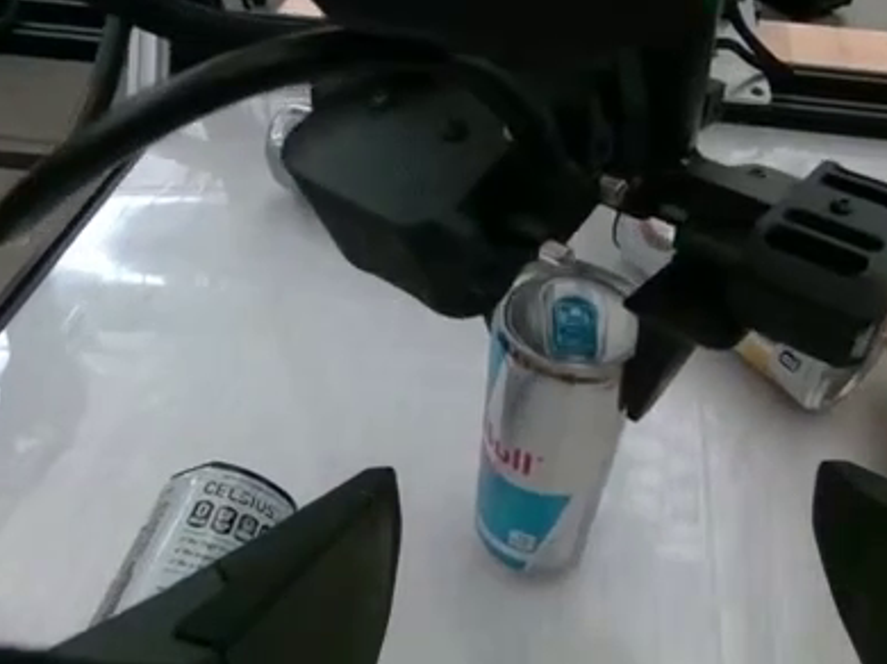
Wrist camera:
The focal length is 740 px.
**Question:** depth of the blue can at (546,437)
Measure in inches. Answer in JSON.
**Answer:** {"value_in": 9.8}

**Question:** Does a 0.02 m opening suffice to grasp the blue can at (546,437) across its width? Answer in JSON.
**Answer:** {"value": false}

